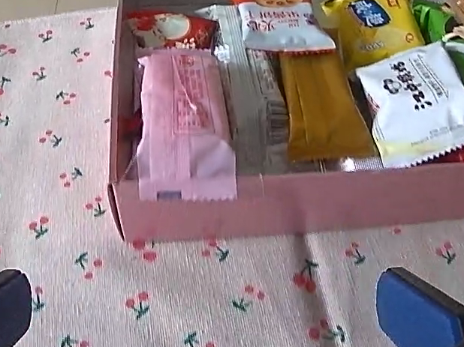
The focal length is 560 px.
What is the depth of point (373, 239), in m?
0.261
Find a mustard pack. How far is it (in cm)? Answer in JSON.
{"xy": [321, 115], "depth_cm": 26.9}
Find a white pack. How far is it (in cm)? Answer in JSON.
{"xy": [423, 104], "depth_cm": 25.5}
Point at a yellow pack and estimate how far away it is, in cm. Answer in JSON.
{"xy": [378, 22], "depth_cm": 33.7}
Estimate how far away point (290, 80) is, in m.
0.289
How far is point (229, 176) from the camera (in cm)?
22.6
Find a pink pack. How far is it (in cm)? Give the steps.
Position in the image: (182, 115)
Edges: (143, 124), (227, 124)
Size in pixels = 227 - 143 = 84 px
Actual size: about 3.5 cm
Distance = focal length * actual size / size in pixels = 560 * 3.5 / 84 = 23.3 cm
